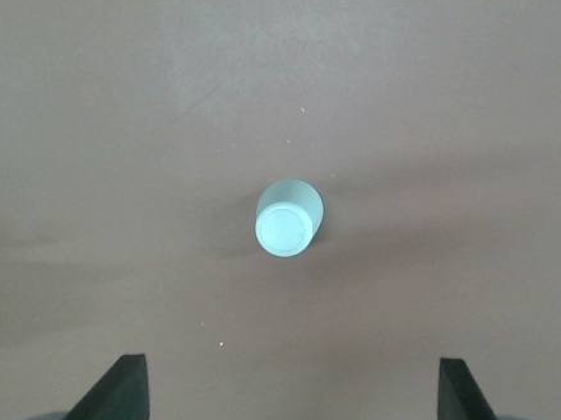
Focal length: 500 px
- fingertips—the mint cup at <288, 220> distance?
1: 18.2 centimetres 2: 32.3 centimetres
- 2
